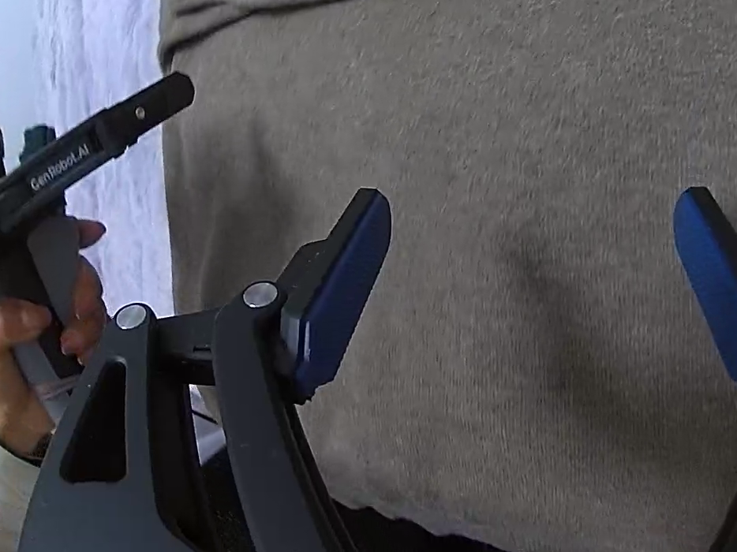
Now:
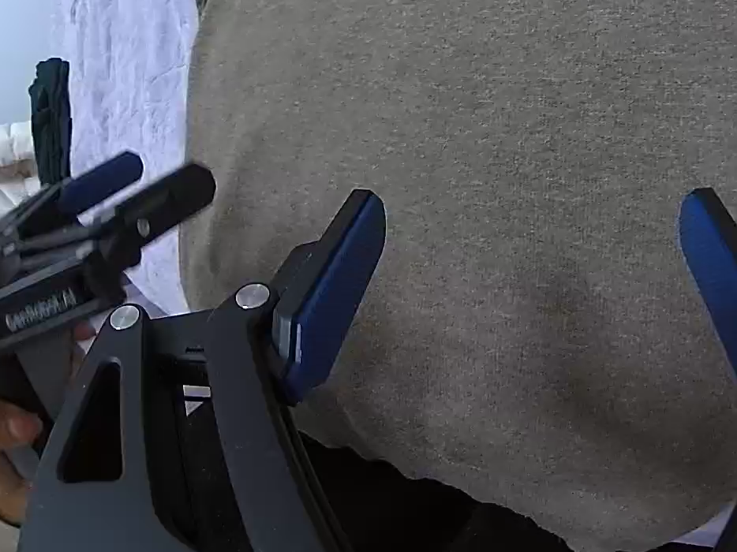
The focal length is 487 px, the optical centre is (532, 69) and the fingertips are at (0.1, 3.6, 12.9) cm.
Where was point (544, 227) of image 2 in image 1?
[540, 303]
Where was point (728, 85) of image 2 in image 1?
[730, 137]
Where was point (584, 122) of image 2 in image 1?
[570, 192]
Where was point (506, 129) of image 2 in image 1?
[487, 203]
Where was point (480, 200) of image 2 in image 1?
[467, 278]
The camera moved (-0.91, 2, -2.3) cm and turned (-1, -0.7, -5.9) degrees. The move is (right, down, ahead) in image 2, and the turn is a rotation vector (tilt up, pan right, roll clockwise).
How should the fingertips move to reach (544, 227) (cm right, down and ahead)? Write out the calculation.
In image 1: (540, 303)
Lens distortion: too large to triangulate
Depth ≈ 18.9 cm
Right of the camera ≈ 0.5 cm
Down from the camera ≈ 6.4 cm
From the fingertips = (right, down, depth) - fingertips = (0.5, 6.4, 18.9) - (0.1, 3.6, 12.9) = (0.4, 2.8, 6.0) cm
Between the fingers? no
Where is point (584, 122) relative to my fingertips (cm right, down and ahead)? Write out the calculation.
In image 1: (570, 192)
Lens distortion: small
Without the rotation = (570, 192) rotated by (1, 0.7, 5.9) degrees = (563, 187)
Parallax in y = 187 - 122 = 65 px
Pixels from centre = 187 - 69 = 118 px
Depth = (focal length × move down - pixels from centre × move ahead) / parallax = (487 × 2 - 118 × (-2.3)) / 65 = (974 - (-271.4)) / 65 = 1245.4 / 65 = 19.2 cm
Right of the camera = (x - centre x) × depth / focal length = (584 - 532) × 19.2 / 487 = 2.1 cm
Down from the camera = (y - centre y) × depth / focal length = (122 - 69) × 19.2 / 487 = 2.1 cm
From the fingertips = (right, down, depth) - fingertips = (2.1, 2.1, 19.2) - (0.1, 3.6, 12.9) = (2.0, -1.5, 6.3) cm
Between the fingers? no
